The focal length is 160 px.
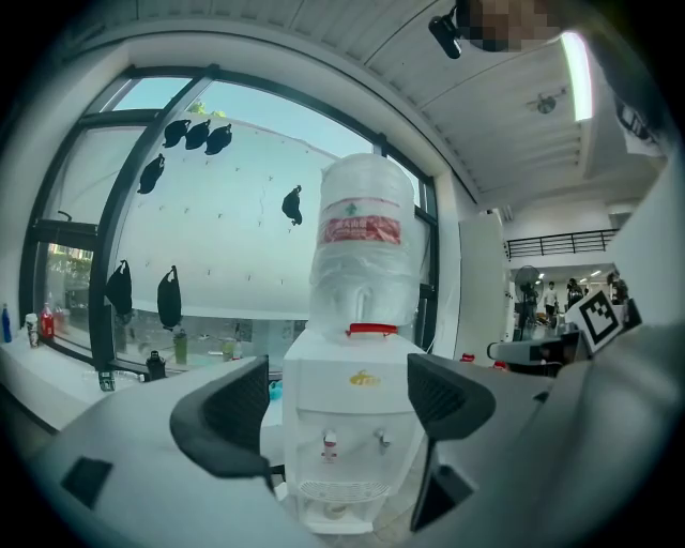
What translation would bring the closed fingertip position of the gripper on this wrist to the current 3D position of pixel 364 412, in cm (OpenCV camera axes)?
(3.4, 19.6, 12.8)

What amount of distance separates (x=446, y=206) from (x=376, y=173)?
1.81 meters

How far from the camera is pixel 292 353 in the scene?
27.5cm

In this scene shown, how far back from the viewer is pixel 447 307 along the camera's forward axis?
1482 millimetres

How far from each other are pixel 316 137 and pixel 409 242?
4.301 feet

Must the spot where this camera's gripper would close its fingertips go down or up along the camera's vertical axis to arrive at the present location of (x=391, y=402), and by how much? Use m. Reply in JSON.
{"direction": "down", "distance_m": 0.180}

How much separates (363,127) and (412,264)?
5.680ft

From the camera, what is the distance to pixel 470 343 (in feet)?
4.06

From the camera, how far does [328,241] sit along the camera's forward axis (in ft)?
1.13

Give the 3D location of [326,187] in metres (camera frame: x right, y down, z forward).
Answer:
(-0.037, -0.224, 0.382)

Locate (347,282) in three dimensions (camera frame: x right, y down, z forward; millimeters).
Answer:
(11, 13, 305)

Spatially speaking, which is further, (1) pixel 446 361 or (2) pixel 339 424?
(2) pixel 339 424

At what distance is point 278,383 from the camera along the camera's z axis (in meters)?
0.72

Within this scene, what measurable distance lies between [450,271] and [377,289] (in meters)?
1.63

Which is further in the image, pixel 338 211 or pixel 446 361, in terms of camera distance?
pixel 338 211

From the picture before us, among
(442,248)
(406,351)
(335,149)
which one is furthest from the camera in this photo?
(442,248)

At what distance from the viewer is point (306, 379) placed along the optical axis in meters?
0.25

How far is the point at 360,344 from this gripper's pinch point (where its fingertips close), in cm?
24.6

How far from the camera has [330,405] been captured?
9.42 inches

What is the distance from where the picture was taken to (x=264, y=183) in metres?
0.85

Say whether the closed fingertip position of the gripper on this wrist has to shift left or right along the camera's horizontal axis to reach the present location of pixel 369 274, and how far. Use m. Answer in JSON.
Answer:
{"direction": "right", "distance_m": 0.046}

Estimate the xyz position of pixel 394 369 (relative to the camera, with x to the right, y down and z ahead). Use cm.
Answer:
(9.3, 16.7, 25.2)

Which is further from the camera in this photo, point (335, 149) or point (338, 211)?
point (335, 149)

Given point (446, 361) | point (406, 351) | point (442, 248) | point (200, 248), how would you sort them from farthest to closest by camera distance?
point (442, 248) → point (200, 248) → point (406, 351) → point (446, 361)

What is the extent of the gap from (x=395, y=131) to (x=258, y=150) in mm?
1327

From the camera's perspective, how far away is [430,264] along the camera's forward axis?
1.67 m

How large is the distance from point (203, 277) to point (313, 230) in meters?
0.69
